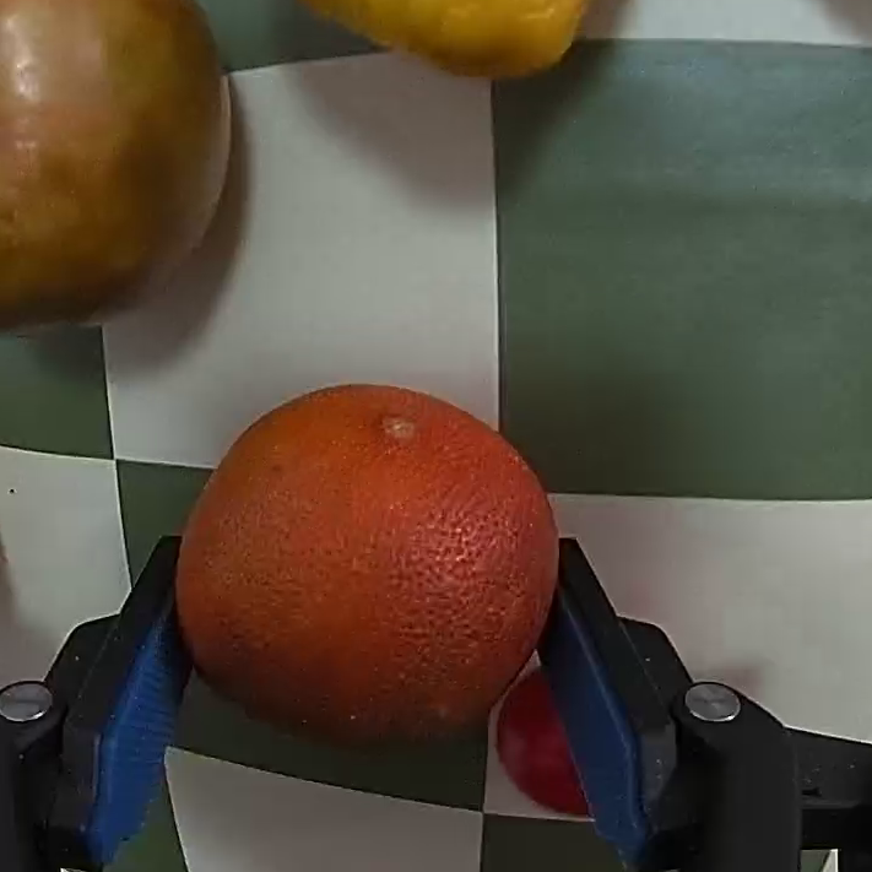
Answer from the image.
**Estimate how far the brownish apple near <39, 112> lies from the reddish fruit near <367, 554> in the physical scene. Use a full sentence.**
The brownish apple near <39, 112> lies at a distance from the reddish fruit near <367, 554> of about 6.7 cm.

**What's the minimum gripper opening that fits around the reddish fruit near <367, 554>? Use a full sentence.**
Side to side, the width of the reddish fruit near <367, 554> is about 4.8 cm.

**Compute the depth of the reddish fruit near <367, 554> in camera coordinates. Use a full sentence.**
The camera sees the reddish fruit near <367, 554> at a depth of 8.5 cm.

